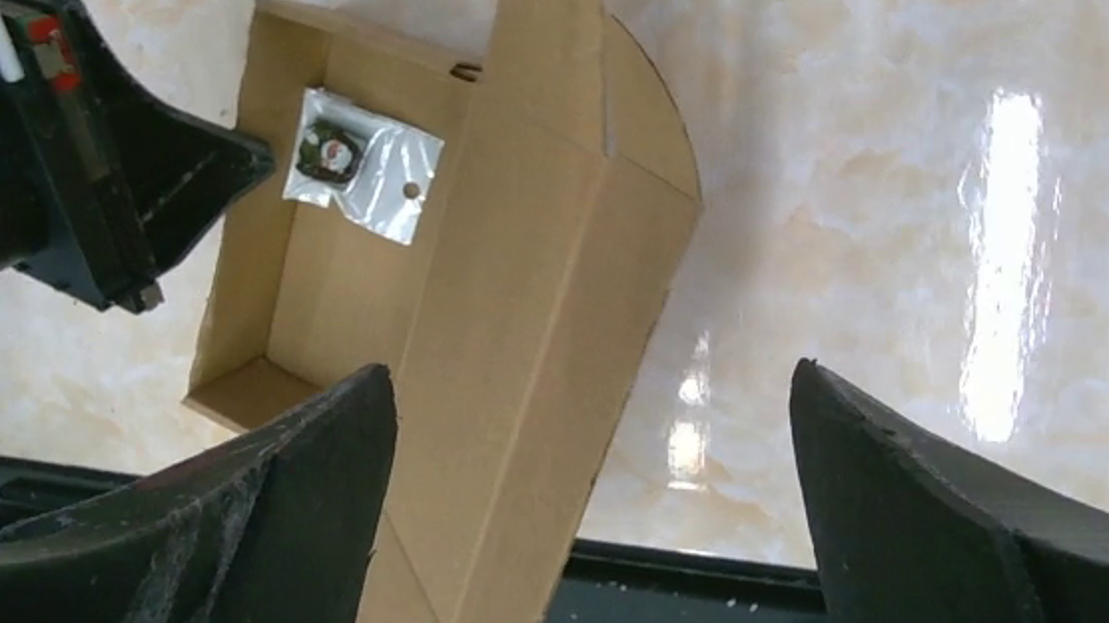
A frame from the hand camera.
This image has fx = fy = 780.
Q: How broad is the small plastic packet?
A: 0.063 m.
Q: which is nearer, the small plastic packet or the box
A: The box.
